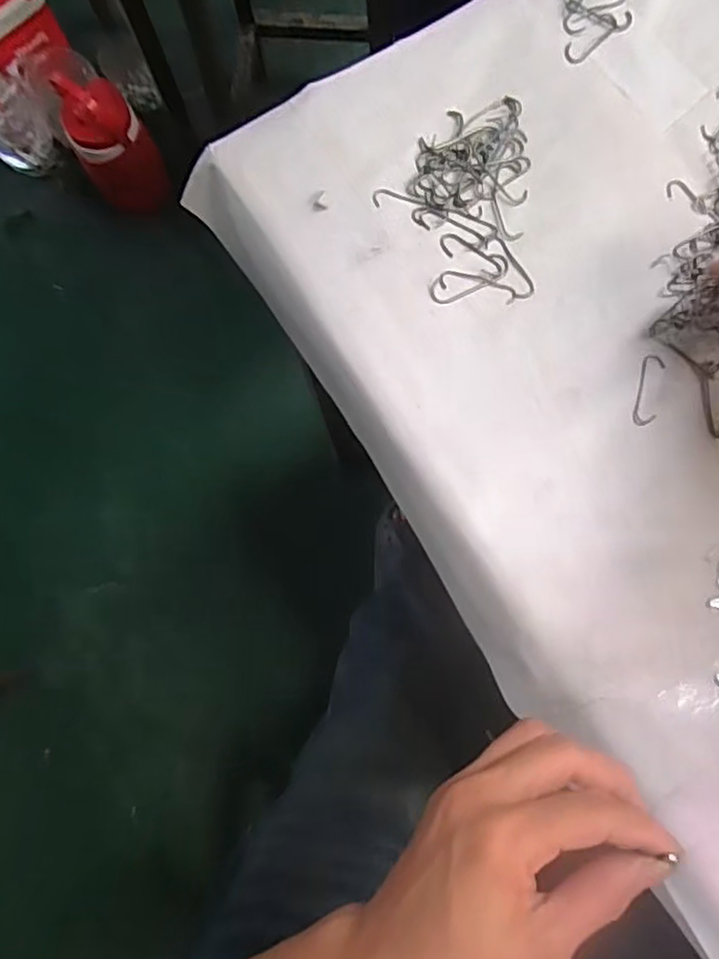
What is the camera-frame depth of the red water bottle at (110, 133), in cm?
112.7
